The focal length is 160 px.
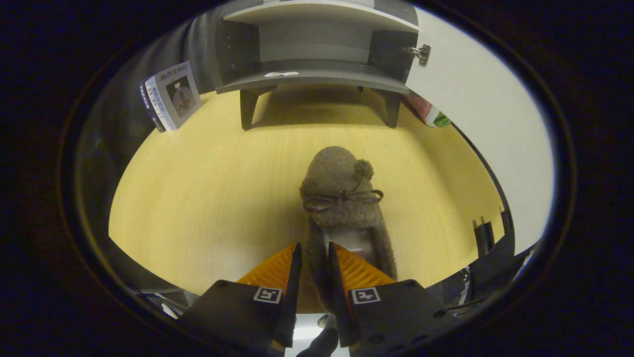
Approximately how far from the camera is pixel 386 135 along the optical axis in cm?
30.2

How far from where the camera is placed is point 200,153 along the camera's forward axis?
0.827ft

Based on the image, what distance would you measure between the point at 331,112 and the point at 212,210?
0.32 metres

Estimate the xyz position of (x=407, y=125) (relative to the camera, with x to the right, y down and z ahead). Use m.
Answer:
(0.210, -0.166, 0.333)

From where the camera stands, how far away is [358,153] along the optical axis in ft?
0.88

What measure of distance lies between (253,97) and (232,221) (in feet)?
0.84

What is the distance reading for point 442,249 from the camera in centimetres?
18.4

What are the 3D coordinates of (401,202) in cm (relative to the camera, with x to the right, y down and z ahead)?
(12.1, 3.0, 22.4)

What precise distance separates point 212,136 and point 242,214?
0.734ft

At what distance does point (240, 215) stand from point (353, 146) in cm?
22.3

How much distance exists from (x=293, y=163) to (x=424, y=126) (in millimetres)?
359

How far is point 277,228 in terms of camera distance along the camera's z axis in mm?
195

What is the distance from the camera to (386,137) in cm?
29.8

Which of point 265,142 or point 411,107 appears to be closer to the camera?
point 265,142

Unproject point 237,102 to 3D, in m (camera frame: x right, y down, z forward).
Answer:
(-0.238, -0.269, 0.360)

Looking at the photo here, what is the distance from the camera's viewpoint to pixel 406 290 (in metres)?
0.06

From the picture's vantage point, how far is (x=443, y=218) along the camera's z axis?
21.2cm

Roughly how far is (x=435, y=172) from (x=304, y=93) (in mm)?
394

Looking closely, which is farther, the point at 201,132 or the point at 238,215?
the point at 201,132

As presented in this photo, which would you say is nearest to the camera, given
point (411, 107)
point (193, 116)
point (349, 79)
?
point (349, 79)

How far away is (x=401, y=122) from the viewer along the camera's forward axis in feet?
1.10

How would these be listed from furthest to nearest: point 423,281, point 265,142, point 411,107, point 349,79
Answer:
point 411,107, point 265,142, point 349,79, point 423,281

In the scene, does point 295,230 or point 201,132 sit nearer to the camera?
point 295,230
